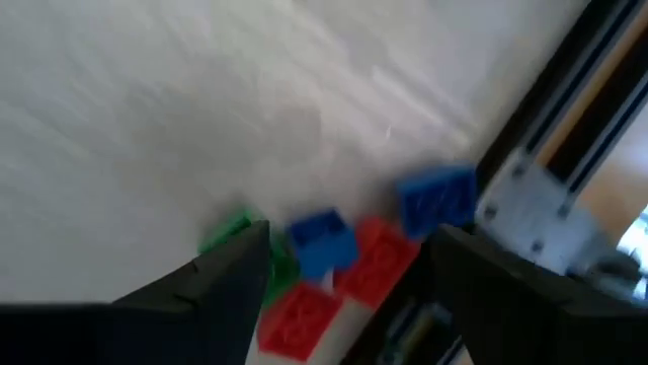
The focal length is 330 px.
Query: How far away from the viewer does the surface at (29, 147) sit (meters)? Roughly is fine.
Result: About 0.15 m.
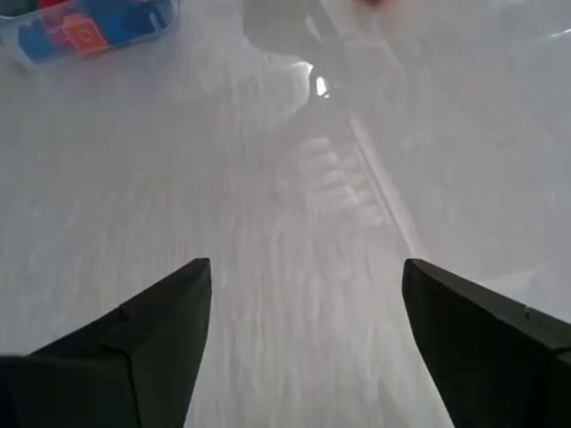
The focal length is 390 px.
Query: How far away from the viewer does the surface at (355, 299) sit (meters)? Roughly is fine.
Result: About 0.22 m.
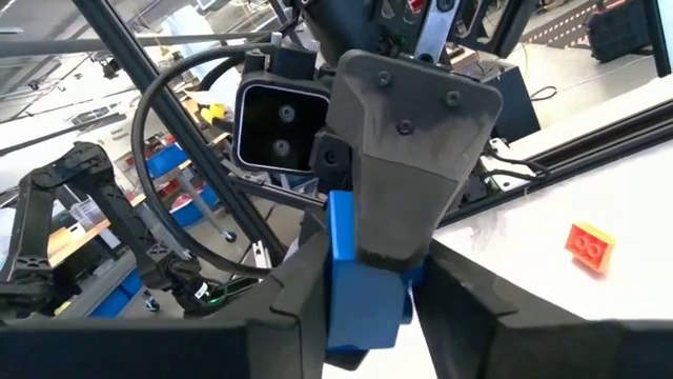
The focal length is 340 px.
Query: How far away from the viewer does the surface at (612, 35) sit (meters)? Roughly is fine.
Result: About 2.67 m.
